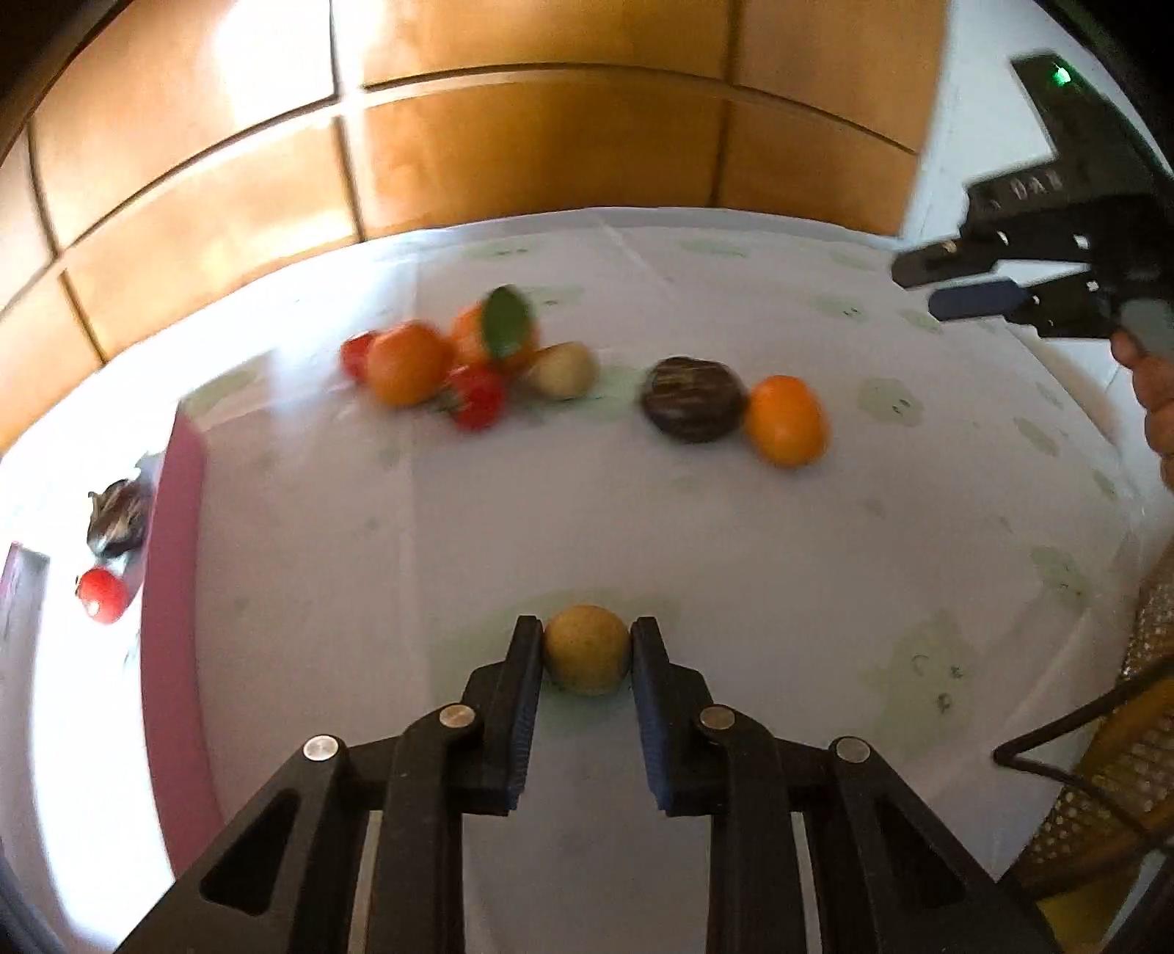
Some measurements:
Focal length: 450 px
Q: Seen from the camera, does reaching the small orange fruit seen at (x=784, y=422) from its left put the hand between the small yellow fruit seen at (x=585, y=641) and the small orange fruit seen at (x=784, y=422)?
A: yes
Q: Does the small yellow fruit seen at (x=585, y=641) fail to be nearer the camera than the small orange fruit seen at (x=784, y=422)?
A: no
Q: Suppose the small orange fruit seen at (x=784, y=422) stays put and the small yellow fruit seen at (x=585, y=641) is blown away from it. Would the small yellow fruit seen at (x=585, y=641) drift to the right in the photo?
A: no
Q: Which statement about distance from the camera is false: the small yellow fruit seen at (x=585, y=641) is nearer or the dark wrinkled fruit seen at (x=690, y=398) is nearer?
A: the dark wrinkled fruit is nearer
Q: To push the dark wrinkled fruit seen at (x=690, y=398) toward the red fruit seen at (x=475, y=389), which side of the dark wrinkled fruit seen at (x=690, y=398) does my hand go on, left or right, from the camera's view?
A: right
